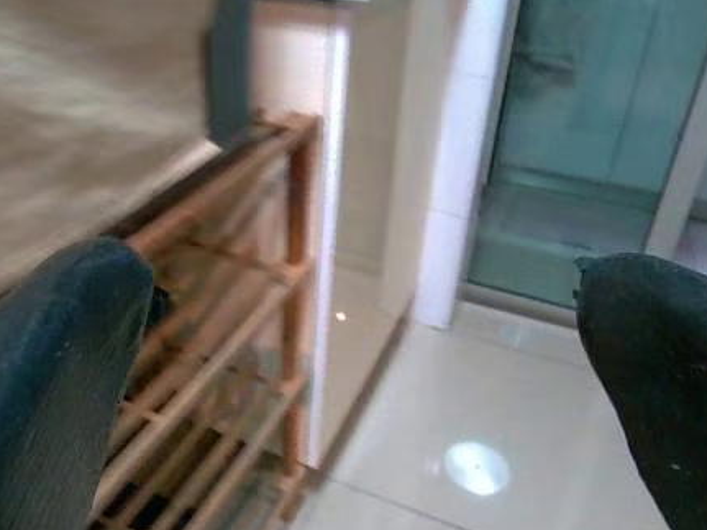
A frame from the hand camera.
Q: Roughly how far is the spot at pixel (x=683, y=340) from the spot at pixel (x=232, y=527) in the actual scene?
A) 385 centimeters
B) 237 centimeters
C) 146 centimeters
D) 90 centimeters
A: D)
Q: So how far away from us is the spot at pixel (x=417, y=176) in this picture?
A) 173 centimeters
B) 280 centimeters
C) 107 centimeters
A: C)
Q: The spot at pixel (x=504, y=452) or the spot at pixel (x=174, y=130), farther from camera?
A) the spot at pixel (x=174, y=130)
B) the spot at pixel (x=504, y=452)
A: B)
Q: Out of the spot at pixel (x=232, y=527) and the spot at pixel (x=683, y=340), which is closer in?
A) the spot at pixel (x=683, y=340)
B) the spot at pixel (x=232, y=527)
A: A)
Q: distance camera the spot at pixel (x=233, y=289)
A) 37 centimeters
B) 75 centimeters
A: B)
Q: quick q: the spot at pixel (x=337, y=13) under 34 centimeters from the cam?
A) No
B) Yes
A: A)
